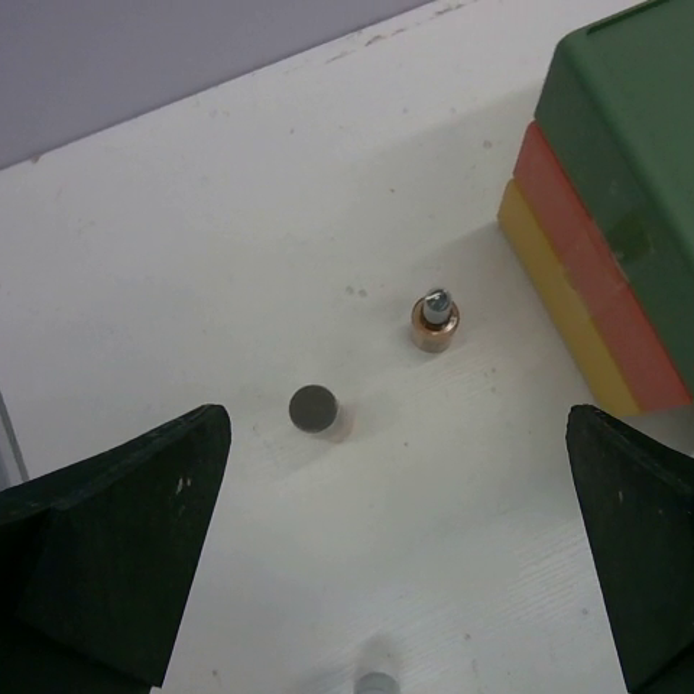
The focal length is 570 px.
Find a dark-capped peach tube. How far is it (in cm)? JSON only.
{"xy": [315, 409], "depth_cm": 34.7}
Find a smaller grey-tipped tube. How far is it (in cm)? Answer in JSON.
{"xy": [435, 318], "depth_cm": 39.4}
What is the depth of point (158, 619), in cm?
11.0
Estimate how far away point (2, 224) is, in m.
0.491
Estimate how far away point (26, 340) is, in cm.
47.1
